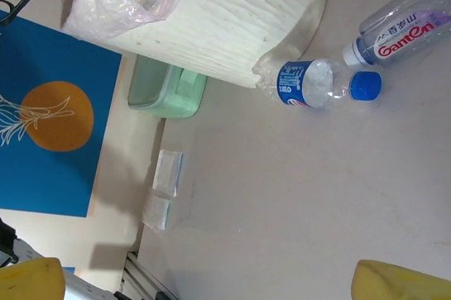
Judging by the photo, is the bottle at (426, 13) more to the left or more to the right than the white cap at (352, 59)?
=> right
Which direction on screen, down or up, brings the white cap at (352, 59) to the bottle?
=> up
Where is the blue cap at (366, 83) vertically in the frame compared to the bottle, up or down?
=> down
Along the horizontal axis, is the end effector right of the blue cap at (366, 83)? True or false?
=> false
